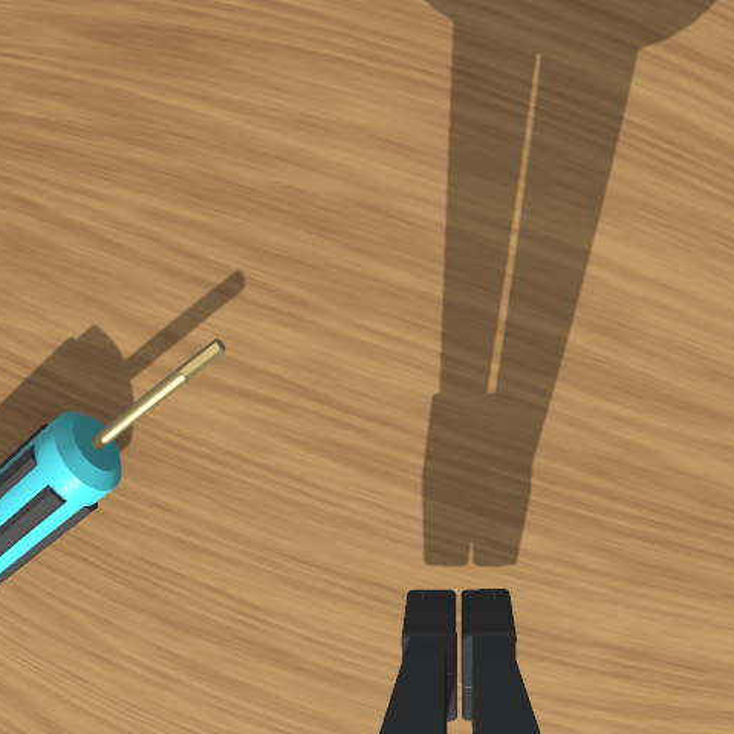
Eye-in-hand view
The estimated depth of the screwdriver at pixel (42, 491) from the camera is 4.7in.
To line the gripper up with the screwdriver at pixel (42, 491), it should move 3.4in to the left and 1.1in up.
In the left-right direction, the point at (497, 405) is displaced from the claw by 0.3in to the right.
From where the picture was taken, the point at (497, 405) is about 5.3in away.
